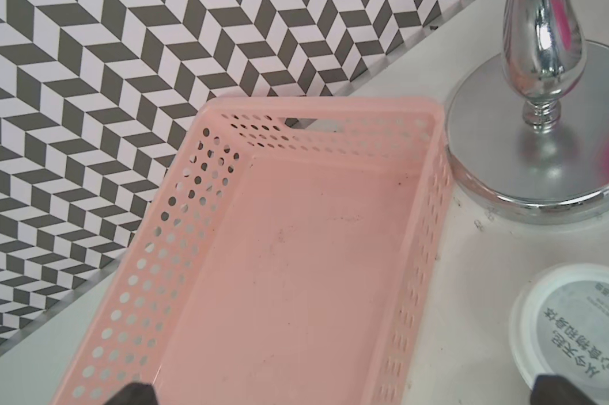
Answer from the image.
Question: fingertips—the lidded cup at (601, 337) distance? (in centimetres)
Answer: My estimate: 15.6 cm.

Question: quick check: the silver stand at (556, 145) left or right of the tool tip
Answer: Right, that's it.

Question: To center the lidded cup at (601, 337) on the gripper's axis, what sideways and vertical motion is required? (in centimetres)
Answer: The gripper should go 12.9 cm right and 5.6 cm down.

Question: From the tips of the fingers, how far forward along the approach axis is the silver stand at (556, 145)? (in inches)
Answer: Around 7.7 in forward.

